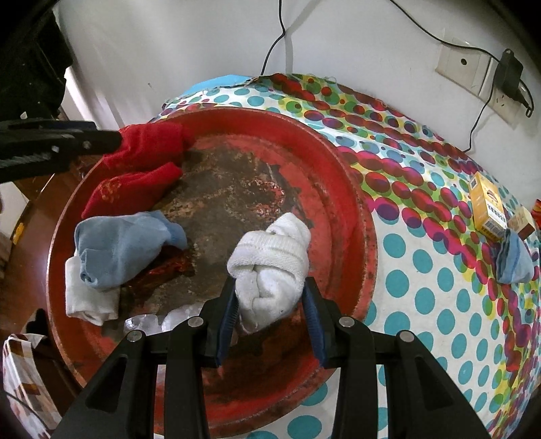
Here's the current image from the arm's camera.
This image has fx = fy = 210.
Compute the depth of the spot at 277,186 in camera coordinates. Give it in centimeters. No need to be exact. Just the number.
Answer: 20
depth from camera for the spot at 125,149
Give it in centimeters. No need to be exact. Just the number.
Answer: 18
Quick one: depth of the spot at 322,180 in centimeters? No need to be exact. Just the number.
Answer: 19
